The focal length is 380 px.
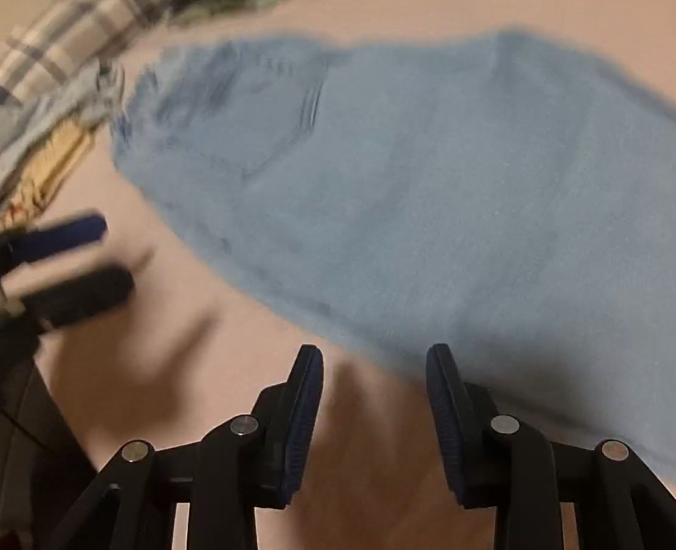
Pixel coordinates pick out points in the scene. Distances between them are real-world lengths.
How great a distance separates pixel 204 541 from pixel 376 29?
32.0 centimetres

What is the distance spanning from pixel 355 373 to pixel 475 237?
7.3 centimetres

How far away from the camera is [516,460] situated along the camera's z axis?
0.207 ft

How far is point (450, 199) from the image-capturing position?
0.523 feet

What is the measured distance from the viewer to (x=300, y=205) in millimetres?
185

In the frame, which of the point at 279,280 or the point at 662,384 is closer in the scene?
the point at 662,384

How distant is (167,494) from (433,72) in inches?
9.43

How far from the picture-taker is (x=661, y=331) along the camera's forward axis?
0.105 meters

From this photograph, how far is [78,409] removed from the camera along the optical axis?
172 millimetres

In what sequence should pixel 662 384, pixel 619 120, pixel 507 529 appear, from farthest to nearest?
pixel 619 120
pixel 662 384
pixel 507 529

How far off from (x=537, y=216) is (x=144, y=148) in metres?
0.286

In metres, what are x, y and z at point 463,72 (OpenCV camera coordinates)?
(0.073, -0.122, 0.193)

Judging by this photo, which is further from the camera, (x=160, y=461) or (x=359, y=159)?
(x=359, y=159)

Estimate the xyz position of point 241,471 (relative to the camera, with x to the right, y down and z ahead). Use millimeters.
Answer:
(-20, 40, 67)

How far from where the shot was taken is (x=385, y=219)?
165 millimetres

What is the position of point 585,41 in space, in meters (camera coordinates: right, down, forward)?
(0.174, -0.169, 0.188)

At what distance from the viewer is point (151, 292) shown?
191 millimetres

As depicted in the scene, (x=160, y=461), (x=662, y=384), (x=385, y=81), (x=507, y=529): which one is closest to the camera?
(x=507, y=529)

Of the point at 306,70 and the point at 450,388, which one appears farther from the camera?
the point at 306,70

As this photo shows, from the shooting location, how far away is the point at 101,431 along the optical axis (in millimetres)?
161

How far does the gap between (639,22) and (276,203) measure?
0.332 metres

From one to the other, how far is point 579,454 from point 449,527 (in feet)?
0.200

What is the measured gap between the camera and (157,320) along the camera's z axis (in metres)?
0.181
